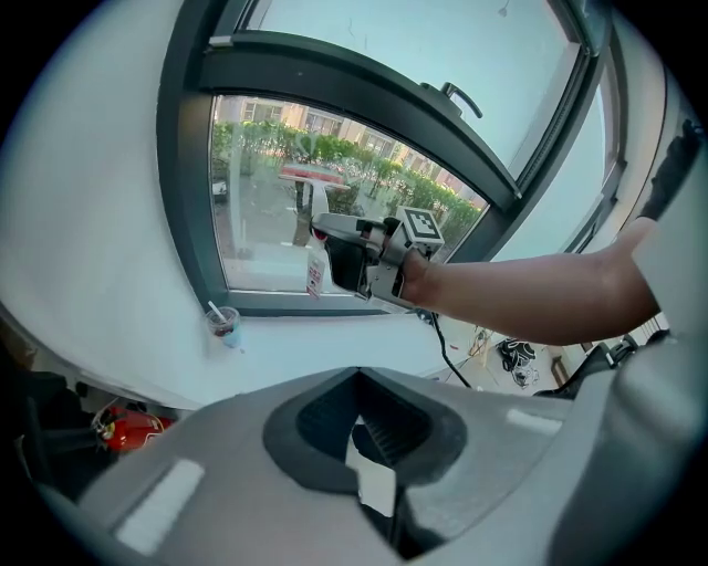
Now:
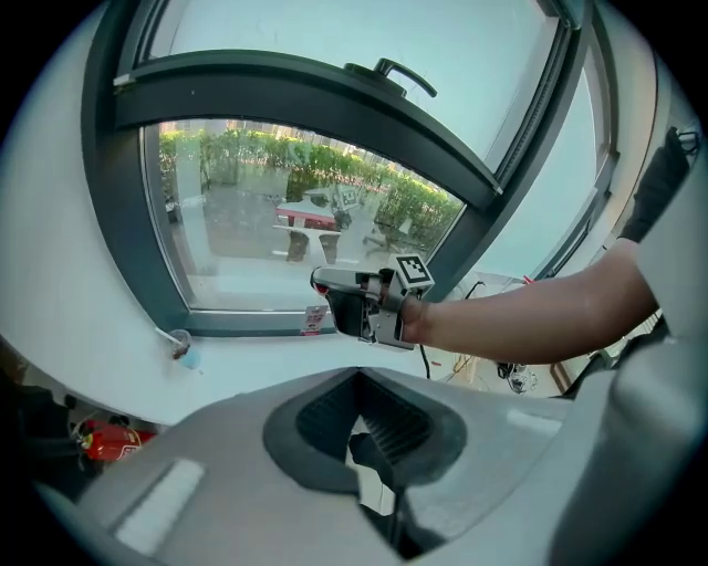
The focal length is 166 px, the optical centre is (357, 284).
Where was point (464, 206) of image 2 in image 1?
[487, 207]
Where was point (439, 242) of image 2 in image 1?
[462, 239]
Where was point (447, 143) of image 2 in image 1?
[486, 156]
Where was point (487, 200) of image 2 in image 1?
[508, 203]
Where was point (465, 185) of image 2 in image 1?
[493, 189]
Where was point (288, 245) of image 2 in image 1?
hidden
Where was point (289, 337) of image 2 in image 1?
[325, 318]
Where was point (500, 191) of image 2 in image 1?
[519, 196]
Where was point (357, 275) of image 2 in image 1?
moved
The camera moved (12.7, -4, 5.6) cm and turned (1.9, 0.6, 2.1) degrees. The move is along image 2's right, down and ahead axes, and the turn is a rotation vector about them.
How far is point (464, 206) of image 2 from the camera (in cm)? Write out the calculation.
Same point in image 1: (487, 207)
Lens distortion: too large to triangulate
Estimated depth ≈ 48.9 cm
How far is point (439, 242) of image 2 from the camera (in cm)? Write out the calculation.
Same point in image 1: (462, 239)
Lens distortion: too large to triangulate
Estimated depth ≈ 59.4 cm
